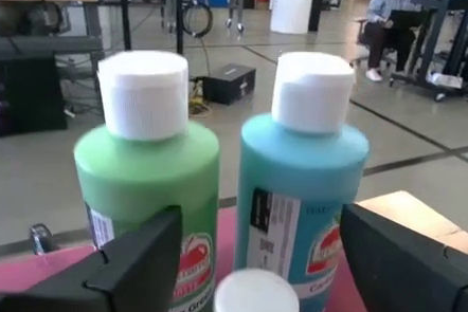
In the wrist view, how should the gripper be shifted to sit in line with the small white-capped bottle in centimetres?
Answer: left by 0.5 centimetres, down by 2.4 centimetres
